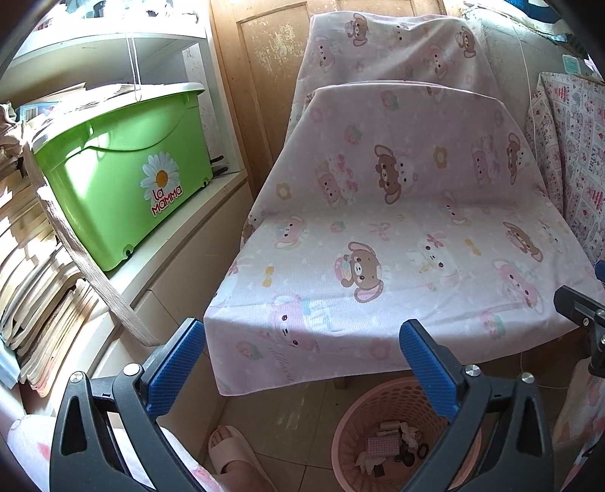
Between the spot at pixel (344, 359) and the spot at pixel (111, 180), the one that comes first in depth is the spot at pixel (344, 359).
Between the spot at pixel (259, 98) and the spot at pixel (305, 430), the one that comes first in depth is the spot at pixel (305, 430).
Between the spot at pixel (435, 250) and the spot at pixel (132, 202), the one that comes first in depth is the spot at pixel (435, 250).
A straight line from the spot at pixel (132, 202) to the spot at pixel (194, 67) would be 17.6in long.
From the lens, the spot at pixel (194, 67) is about 17.4in away.
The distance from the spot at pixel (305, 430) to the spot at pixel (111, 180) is 25.9in.
